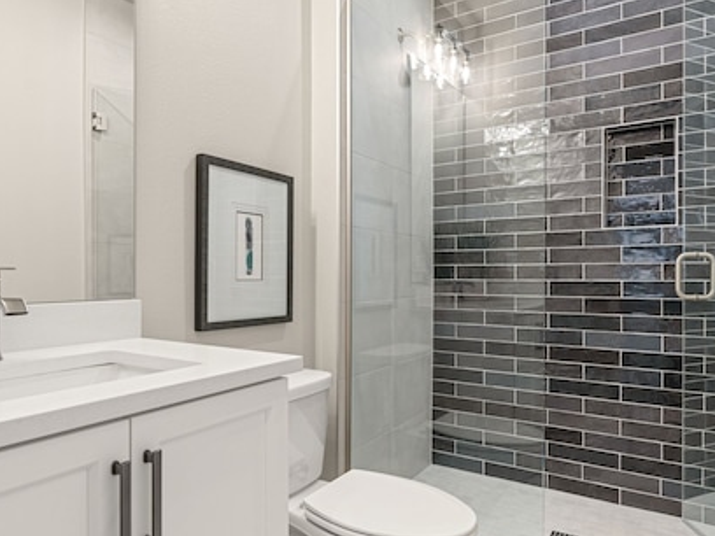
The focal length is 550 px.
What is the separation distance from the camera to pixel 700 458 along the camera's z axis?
2.06 metres

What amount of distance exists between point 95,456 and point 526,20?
219 cm

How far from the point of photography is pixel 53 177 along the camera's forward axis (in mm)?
1251

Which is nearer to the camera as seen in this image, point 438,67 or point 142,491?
point 142,491

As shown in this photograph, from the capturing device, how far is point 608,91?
254 cm

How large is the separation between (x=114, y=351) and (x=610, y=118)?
7.55 ft

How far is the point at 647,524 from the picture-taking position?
225cm

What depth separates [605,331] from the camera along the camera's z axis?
2.52 meters

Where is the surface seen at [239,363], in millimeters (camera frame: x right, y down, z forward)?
(-217, 175, 998)

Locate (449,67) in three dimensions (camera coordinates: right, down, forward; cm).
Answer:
(38, -84, 235)

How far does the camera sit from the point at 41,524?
66 centimetres

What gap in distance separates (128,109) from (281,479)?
3.30 ft

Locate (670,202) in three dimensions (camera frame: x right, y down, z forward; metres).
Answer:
(1.35, -0.28, 2.43)

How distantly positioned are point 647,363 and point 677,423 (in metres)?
0.27

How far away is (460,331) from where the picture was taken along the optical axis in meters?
2.38

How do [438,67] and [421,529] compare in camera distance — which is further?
[438,67]

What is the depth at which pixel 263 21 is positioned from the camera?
75.7 inches

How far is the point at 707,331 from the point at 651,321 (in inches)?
15.7

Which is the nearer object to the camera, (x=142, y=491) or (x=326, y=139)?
(x=142, y=491)

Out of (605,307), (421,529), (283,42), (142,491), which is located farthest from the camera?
(605,307)

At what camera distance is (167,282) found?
1550mm

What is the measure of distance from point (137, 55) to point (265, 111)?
21.1 inches

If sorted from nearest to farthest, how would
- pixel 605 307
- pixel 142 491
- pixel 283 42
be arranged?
pixel 142 491
pixel 283 42
pixel 605 307
